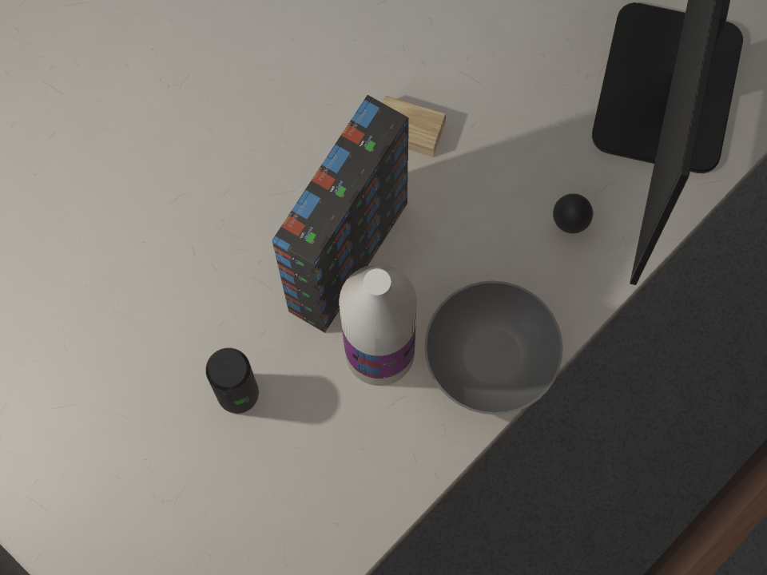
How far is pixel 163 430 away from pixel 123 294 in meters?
0.19

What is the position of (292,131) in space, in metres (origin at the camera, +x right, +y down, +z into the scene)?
(-0.120, -0.206, 2.186)

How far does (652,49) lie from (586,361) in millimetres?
805

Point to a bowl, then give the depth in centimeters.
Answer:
(493, 347), 209.7 centimeters

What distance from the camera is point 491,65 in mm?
2211

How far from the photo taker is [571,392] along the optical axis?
2860 mm

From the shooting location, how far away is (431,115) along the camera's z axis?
215.7 centimetres

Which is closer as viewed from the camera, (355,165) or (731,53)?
(355,165)

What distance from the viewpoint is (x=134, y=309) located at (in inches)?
83.42

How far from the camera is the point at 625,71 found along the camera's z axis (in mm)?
2196

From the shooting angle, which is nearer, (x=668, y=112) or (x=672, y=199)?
(x=672, y=199)

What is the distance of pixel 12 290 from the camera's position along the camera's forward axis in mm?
2127

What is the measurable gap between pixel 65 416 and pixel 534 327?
599mm

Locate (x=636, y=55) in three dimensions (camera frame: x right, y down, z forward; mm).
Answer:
(336, -309, 2203)

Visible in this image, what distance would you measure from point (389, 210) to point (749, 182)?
1112mm

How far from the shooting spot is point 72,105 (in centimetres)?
219.9

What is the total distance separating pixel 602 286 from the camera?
212.3cm

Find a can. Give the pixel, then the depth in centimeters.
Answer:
(232, 380), 195.4 centimeters
